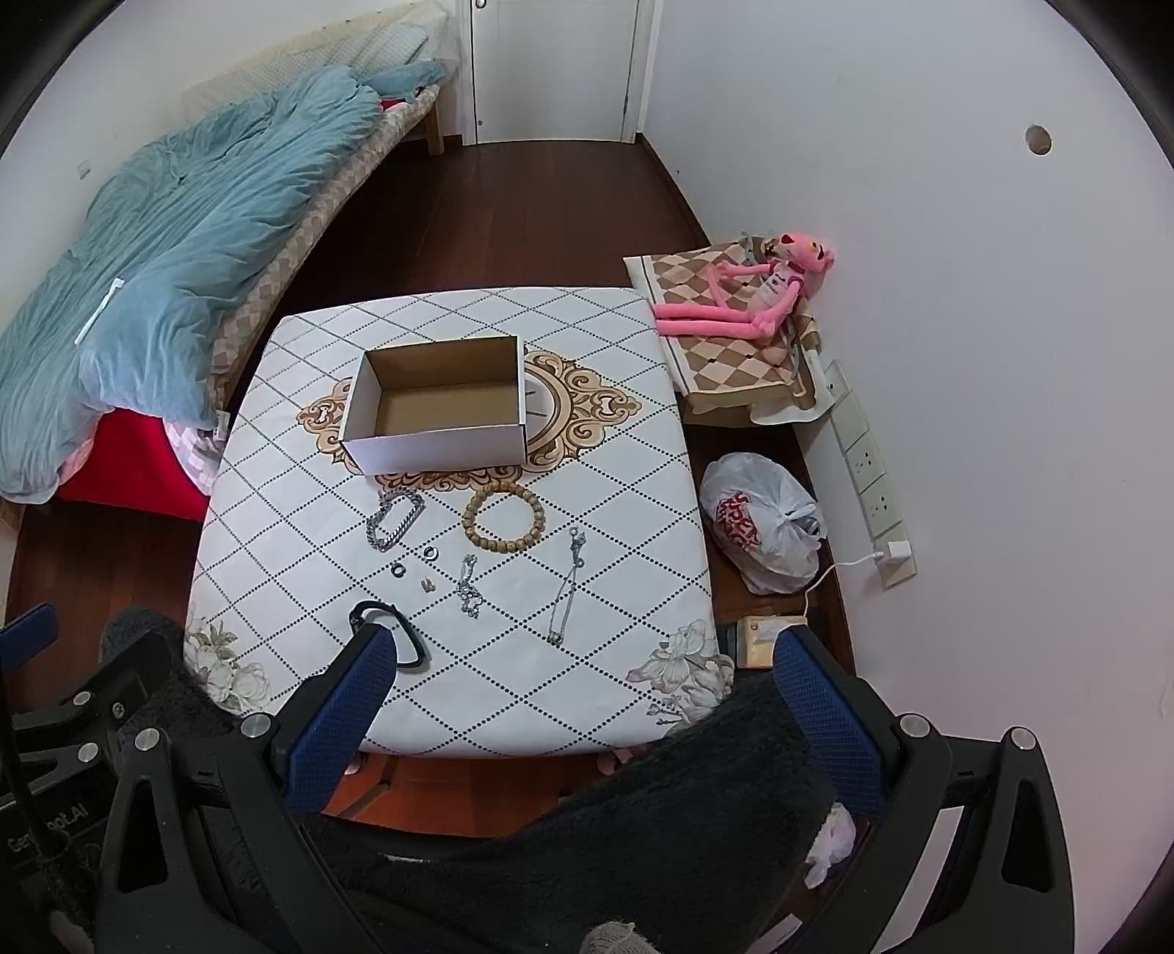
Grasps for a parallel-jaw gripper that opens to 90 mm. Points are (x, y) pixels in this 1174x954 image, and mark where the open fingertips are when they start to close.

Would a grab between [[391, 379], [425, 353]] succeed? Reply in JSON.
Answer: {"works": false, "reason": "off_balance"}

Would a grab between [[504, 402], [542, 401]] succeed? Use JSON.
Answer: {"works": true}

